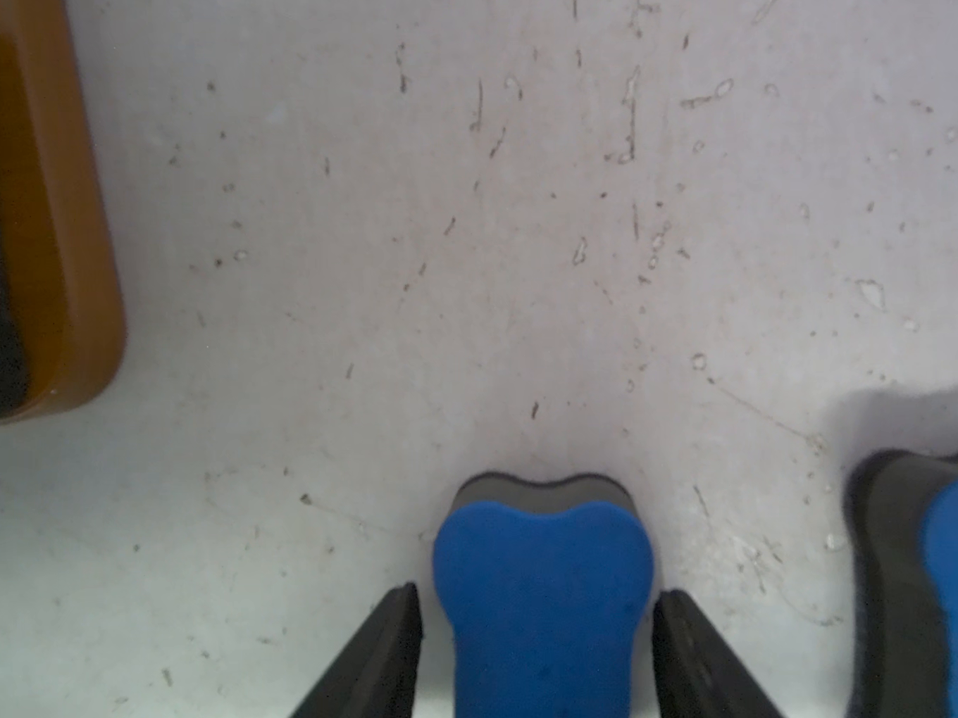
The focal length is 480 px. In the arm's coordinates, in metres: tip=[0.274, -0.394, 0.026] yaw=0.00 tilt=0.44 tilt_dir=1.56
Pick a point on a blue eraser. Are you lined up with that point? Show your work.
Blue eraser: pixel (541, 626)
Going straight down, the gripper lands at: (542, 616)
Error right in the image ≈ 0.000 m
Error up in the image ≈ 0.007 m (measured parallel to the ground, though from here the point appears below the landing spot)
Image right, in the arm's axes = (cos(yaw), sin(yaw)) = (cos(0.00), sin(0.00)) = (1.000, 0.000)
Image up, in the arm's axes = (-sin(yaw), cos(yaw)) = (0.000, 1.000)
Move = error right × image right + error up × image up = 0.000 × (1.000, 0.000) + 0.007 × (0.000, 1.000) = (0.000, 0.007) m
Goal = tip + move = (0.274, -0.394) + (0.000, 0.007) = (0.274, -0.387) m
Distance to move = √(0.000² + 0.007²) = 0.007 m
Lined up (within 0.02 m)? 0.007 < 0.02, so yes
